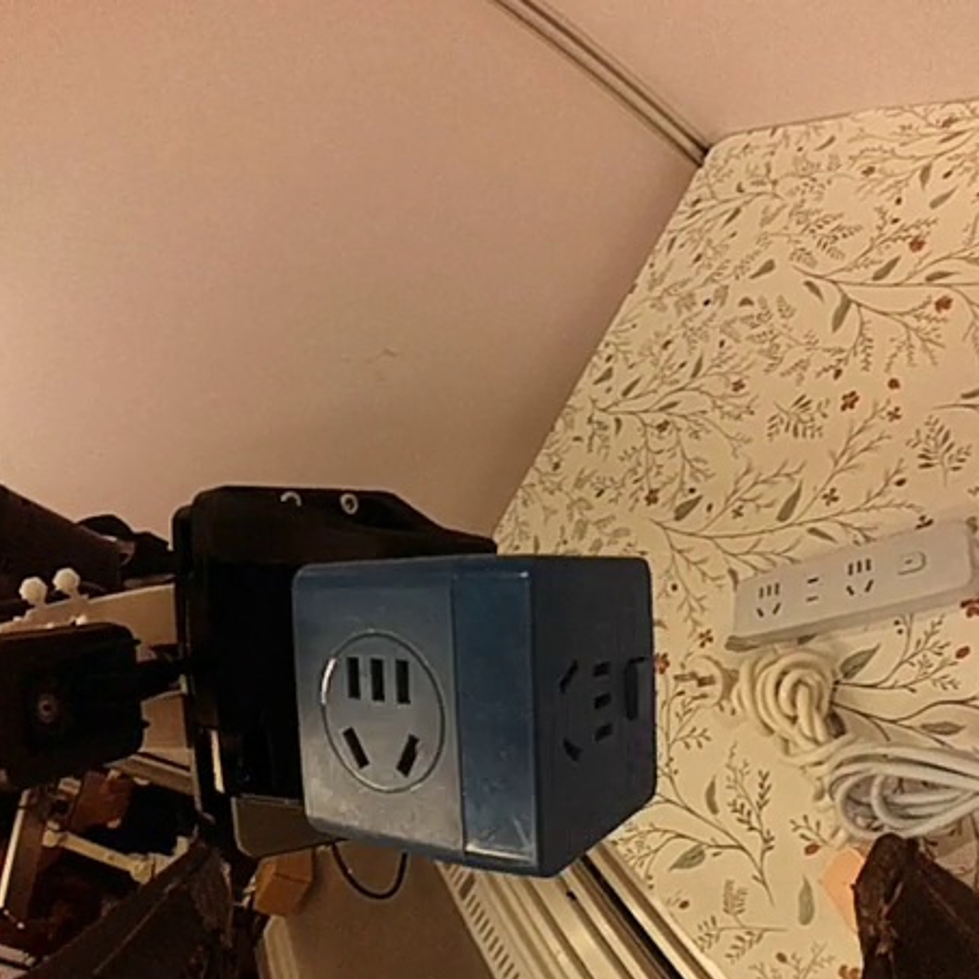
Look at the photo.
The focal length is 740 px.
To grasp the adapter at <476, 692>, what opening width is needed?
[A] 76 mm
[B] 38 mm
A
